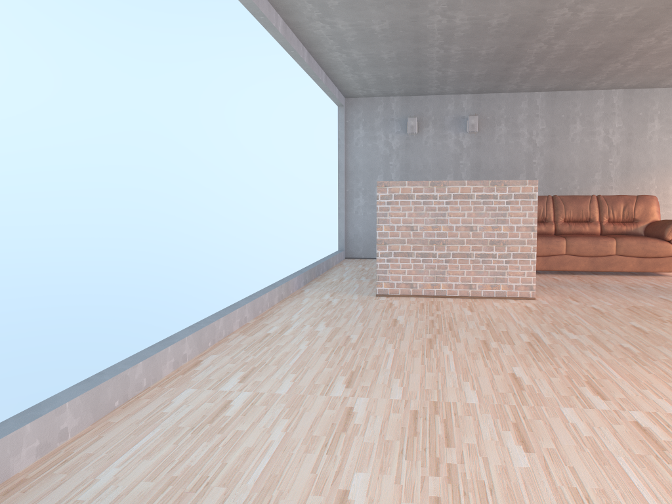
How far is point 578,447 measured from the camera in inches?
80.2

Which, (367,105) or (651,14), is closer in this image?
(651,14)

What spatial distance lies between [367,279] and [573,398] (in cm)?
408

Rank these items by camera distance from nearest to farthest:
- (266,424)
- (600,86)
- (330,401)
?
(266,424) < (330,401) < (600,86)

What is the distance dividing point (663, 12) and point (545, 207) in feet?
9.95

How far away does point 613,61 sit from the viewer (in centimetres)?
665

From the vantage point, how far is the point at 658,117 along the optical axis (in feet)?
27.0

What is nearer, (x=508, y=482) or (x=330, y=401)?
(x=508, y=482)

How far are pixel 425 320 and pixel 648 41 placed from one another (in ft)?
12.9

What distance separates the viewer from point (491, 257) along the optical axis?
5192 millimetres

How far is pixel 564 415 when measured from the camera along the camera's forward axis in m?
2.35

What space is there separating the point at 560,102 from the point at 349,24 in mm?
4452

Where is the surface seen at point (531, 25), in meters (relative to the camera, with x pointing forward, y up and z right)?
(5.32, 2.07, 1.79)

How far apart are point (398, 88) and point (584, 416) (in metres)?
6.54

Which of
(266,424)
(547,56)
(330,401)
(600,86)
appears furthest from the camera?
(600,86)

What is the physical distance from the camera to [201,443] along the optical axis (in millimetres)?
2074

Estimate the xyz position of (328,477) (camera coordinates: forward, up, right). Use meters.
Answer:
(1.82, -0.70, -0.02)

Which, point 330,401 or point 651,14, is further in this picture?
point 651,14

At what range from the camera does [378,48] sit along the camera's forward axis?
606 centimetres

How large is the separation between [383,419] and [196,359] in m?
1.31

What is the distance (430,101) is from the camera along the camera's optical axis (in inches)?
343

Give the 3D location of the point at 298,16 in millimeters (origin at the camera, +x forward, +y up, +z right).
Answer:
(5020, 2035, -320)

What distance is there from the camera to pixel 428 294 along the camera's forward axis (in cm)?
531
